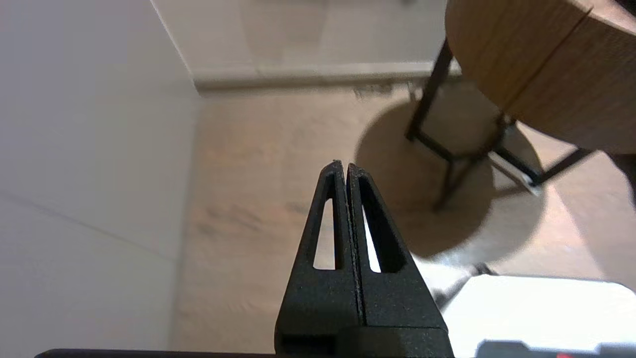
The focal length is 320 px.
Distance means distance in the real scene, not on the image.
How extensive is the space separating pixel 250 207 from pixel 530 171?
763 millimetres

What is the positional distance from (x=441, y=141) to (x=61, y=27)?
2.999 ft

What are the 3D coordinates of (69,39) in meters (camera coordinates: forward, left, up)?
(0.504, 0.385, 0.226)

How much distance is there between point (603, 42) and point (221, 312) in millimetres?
806

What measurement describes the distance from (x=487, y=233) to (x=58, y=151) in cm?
89.7

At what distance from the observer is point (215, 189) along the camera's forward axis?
2.945 ft

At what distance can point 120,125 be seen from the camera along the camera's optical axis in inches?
24.48

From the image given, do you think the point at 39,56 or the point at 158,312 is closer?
the point at 39,56

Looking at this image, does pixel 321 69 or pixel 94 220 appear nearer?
pixel 94 220

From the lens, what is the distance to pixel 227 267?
80.7 centimetres

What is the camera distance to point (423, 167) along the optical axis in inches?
36.01

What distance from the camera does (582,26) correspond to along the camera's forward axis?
1.076 ft

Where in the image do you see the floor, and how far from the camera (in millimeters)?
(249, 174), 910 millimeters

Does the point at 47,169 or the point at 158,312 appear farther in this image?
the point at 158,312

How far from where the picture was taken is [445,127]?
1010 millimetres

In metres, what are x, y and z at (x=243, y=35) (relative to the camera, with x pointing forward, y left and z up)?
(0.915, 0.209, 0.419)

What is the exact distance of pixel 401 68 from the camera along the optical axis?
3.412 feet

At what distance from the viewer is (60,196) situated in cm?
46.3
